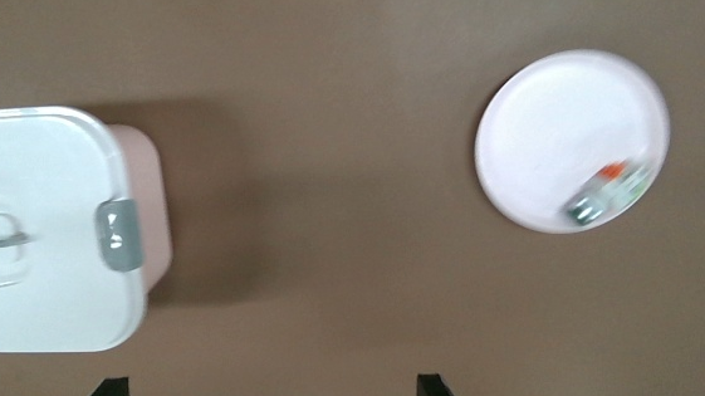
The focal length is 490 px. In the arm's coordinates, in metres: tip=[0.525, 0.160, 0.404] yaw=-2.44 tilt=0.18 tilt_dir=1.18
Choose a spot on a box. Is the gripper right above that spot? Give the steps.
Box: pixel (14, 231)
Where the gripper would land: (350, 189)
Gap right in the picture ≈ -0.307 m
Gap up in the picture ≈ -0.021 m
Picture right, in the arm's axes = (cos(yaw), sin(yaw)) = (cos(-2.44), sin(-2.44)) = (-0.764, -0.645)
Picture up, in the arm's axes = (-sin(yaw), cos(yaw)) = (0.645, -0.764)
Move = gap right × picture right + gap up × picture up = -0.307 × (-0.764, -0.645) + (-0.021) × (0.645, -0.764) = (0.221, 0.214) m
Target = tip + move = (0.525, 0.160) + (0.221, 0.214) = (0.746, 0.374) m
Distance to move = √(0.221² + 0.214²) = 0.308 m
Lined up (within 0.02 m)? 0.308 ≥ 0.02, so no
